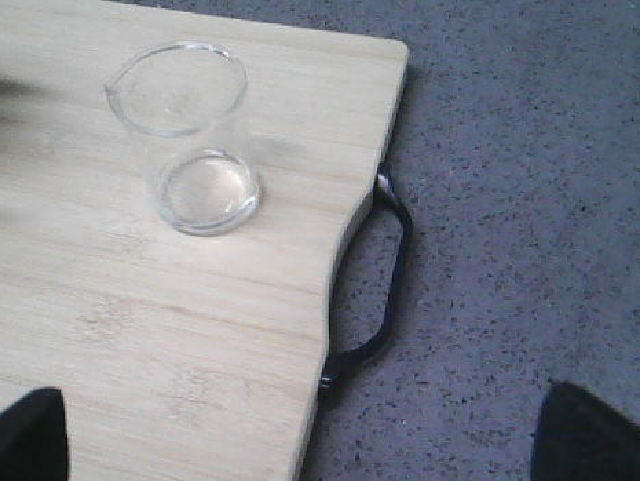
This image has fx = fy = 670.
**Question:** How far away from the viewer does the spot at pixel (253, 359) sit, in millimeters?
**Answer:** 236 mm

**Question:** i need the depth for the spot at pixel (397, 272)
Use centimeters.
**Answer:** 26.8 cm

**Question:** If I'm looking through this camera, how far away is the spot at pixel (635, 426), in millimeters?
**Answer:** 229 mm

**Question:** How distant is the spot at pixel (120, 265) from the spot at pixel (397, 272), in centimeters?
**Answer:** 10.9 cm

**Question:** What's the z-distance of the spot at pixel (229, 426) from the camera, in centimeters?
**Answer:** 22.2 cm

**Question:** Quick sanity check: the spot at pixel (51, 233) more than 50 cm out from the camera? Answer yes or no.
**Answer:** no

